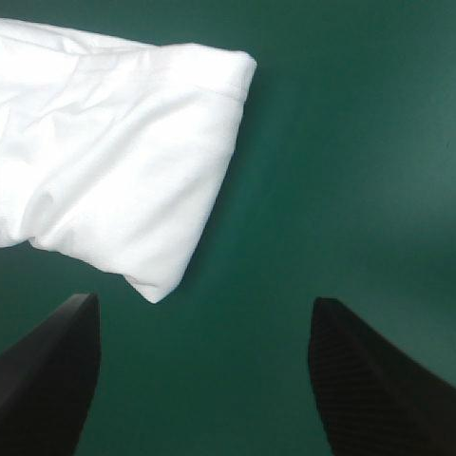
Tell me the sideways distance I'd have to cover to line up with the T-shirt at 68,142.
Answer:
Measured left/right from the fingertips, the T-shirt at 68,142 sits 7.8 cm left.
The T-shirt at 68,142 - up or down from the gripper axis in the wrist image?
Answer:
In the wrist camera frame, the gripper points at the T-shirt at 68,142 by going up.
Does the TCP fall short of the T-shirt at 68,142 after 30 cm along its heading? True or false?
Answer:
false
